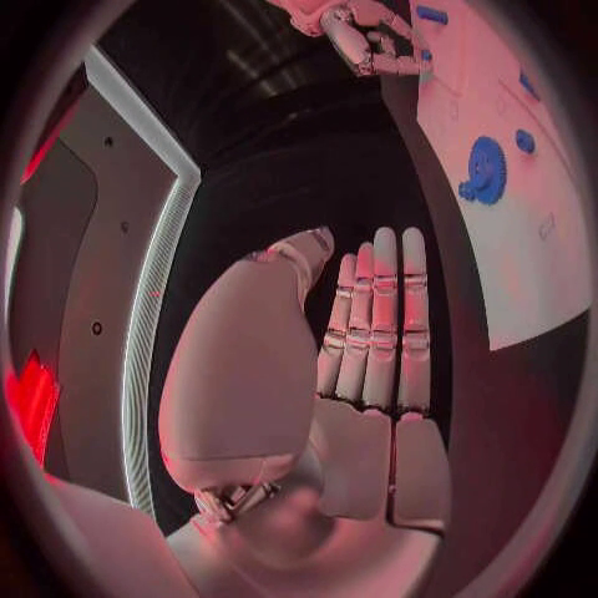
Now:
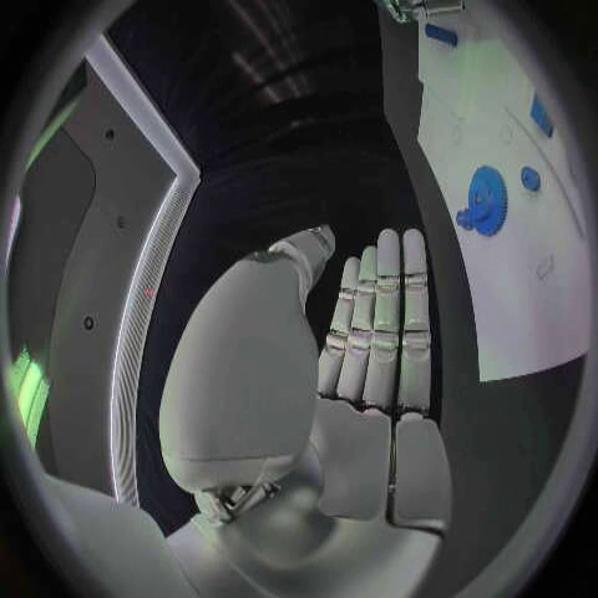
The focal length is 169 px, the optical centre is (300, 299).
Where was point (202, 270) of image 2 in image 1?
[207, 268]
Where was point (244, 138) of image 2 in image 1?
[243, 134]
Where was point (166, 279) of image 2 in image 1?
[171, 280]
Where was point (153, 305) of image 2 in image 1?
[160, 307]
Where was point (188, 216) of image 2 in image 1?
[191, 215]
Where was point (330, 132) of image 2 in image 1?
[329, 121]
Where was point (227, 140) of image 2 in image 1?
[225, 137]
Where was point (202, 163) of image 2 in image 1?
[202, 162]
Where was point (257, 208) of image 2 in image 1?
[259, 202]
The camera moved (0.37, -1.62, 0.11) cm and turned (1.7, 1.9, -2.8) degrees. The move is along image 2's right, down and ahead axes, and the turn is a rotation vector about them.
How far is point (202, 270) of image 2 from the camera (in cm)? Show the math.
Match in image 1: (207, 268)
Lens distortion: too large to triangulate
Depth by eye ≈ 88.2 cm
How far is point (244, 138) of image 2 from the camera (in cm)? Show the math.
Match in image 1: (243, 134)
Lens distortion: too large to triangulate
Depth by eye ≈ 101.1 cm
